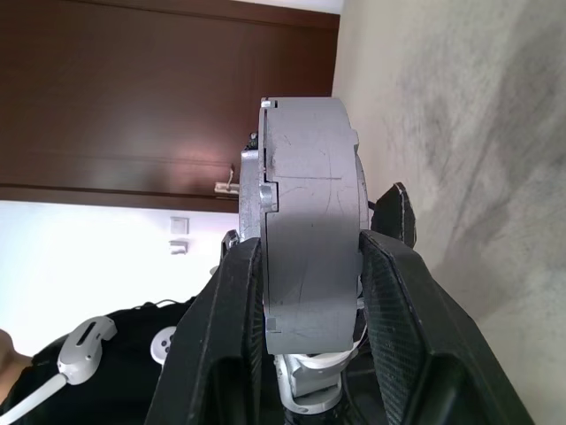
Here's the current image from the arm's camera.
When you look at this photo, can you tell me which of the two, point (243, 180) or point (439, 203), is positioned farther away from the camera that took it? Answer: point (439, 203)
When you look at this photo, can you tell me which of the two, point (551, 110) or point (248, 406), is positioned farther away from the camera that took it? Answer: point (551, 110)
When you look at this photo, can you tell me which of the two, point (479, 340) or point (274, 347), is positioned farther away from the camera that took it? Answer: point (274, 347)
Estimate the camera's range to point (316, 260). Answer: 3.8 inches
